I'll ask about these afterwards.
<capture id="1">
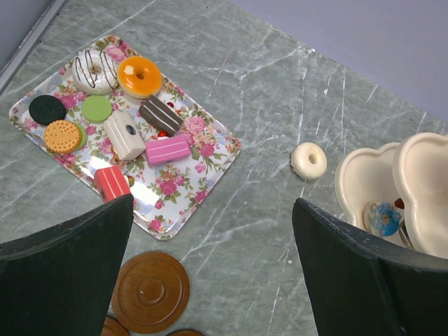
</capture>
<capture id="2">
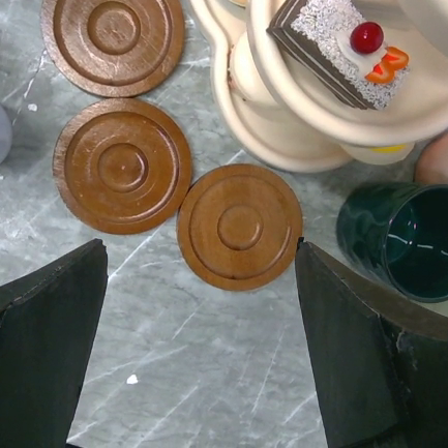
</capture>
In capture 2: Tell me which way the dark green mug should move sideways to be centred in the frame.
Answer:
left
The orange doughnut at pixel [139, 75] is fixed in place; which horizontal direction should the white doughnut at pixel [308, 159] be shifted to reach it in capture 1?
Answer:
left
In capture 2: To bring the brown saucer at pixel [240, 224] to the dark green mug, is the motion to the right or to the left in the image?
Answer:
right
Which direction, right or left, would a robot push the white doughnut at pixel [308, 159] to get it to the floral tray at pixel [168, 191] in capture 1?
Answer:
left
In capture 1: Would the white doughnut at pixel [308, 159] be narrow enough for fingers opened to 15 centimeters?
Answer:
Yes.
